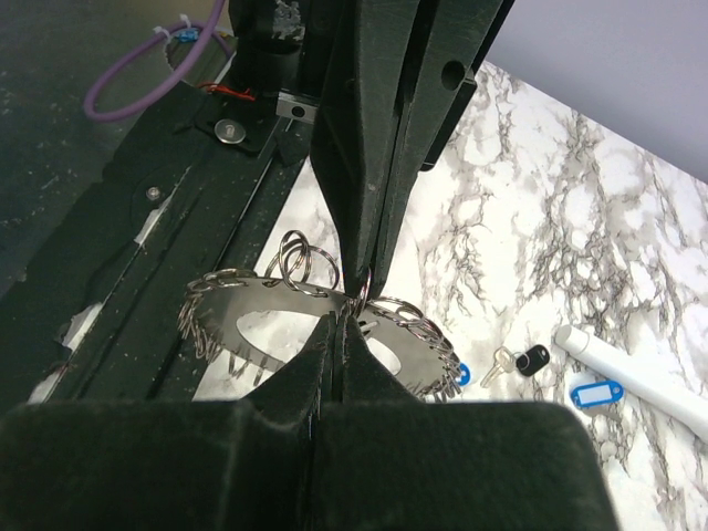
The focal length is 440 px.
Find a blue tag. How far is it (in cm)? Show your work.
Position in the image: (608, 392)
Opposite edges: (572, 399), (623, 389)
Size in pixels = √((623 - 572)² + (399 - 389)²) = 52 px
True size ≈ 5.1 cm
Depth = focal length × true size / size in pixels = 440 × 5.1 / 52 = 43.2 cm
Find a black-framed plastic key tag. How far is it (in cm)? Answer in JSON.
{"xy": [537, 356], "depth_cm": 44.9}
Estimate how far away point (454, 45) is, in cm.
14.1
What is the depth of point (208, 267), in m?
0.38
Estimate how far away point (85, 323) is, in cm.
32.5
